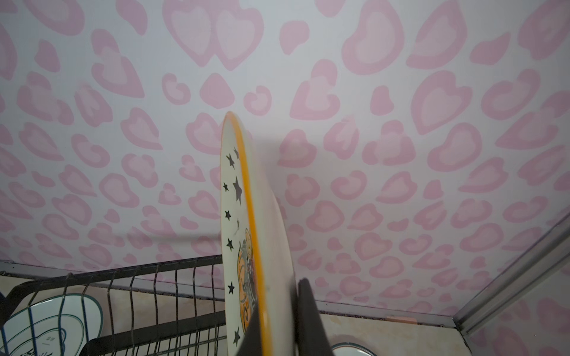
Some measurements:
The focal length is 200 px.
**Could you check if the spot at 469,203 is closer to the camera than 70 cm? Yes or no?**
Yes.

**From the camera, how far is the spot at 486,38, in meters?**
Somewhere near 0.23 m.

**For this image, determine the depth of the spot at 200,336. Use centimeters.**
The camera is 40 cm from the spot at 200,336.

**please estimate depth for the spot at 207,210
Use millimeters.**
384 mm.

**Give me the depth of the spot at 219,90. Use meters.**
Maybe 0.28 m.

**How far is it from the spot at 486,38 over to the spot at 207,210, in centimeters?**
Roughly 46 cm in a straight line.

